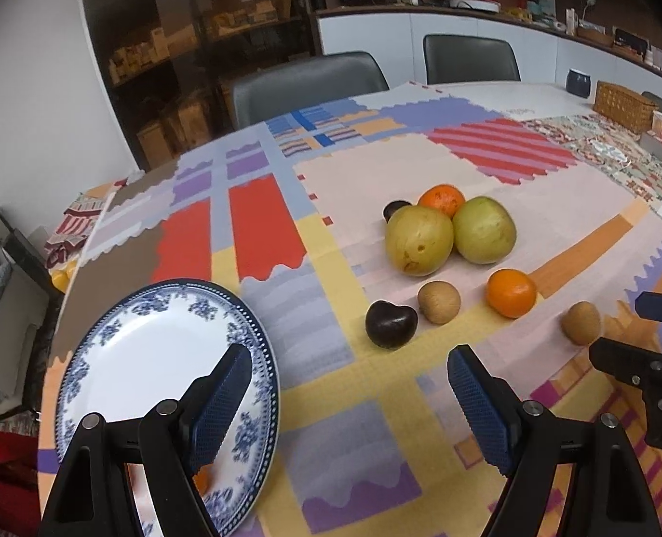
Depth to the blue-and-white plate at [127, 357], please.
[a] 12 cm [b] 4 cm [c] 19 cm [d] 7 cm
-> [c]
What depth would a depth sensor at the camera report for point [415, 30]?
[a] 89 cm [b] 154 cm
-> [a]
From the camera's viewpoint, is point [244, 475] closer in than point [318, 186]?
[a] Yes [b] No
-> [a]
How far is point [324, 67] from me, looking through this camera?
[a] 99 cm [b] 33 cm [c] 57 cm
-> [c]
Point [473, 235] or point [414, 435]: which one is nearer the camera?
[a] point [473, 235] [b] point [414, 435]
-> [b]
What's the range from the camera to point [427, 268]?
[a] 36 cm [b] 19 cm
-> [b]
